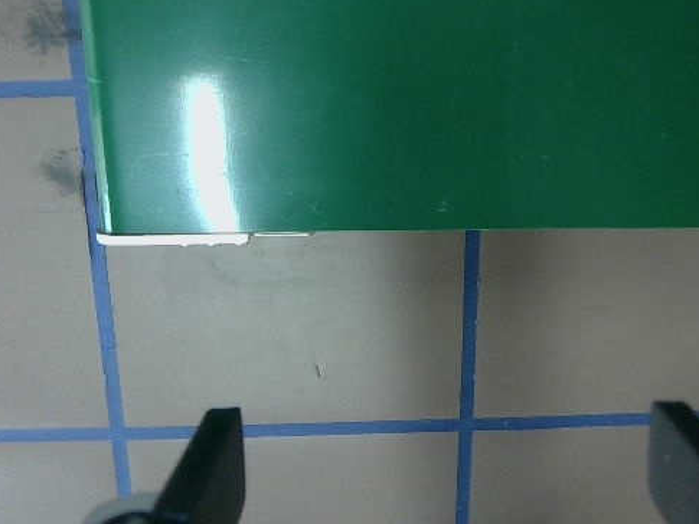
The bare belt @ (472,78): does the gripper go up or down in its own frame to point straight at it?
Up
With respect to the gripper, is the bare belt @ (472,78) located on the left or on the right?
Right
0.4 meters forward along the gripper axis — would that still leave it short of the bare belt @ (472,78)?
No
